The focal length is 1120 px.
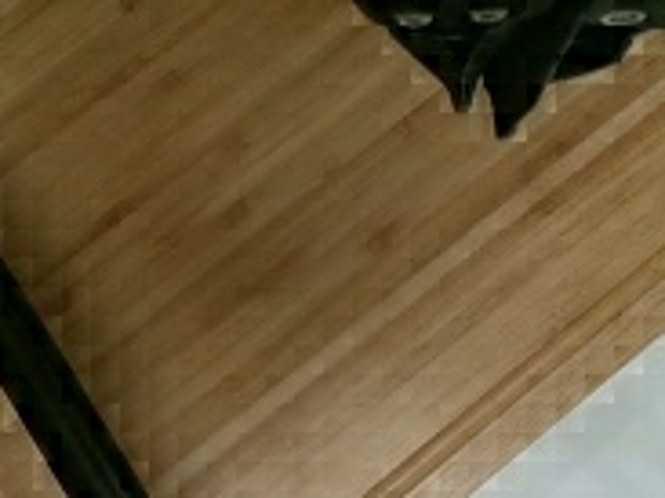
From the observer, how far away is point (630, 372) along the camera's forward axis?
449mm

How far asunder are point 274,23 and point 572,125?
0.414 feet

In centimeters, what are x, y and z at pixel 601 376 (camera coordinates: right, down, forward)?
(10.3, 4.9, 43.6)

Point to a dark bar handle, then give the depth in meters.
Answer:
(27, 372), 0.349 meters

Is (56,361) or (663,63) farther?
(663,63)

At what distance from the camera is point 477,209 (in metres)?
0.446

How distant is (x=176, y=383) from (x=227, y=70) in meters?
0.128

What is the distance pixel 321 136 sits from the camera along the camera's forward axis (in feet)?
1.476

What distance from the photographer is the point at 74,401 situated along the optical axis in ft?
1.150

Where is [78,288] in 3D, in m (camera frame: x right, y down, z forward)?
(-0.099, 0.016, 0.433)

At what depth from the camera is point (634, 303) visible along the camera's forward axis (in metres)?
0.442

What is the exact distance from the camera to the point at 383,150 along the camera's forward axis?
45.0 centimetres

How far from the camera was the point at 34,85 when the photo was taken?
1.474 feet

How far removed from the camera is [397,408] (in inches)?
16.87

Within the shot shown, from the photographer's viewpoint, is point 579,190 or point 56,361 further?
point 579,190

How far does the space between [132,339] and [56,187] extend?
6.9 cm

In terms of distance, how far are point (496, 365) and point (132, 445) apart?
143 millimetres

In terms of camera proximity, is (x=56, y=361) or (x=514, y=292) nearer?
(x=56, y=361)
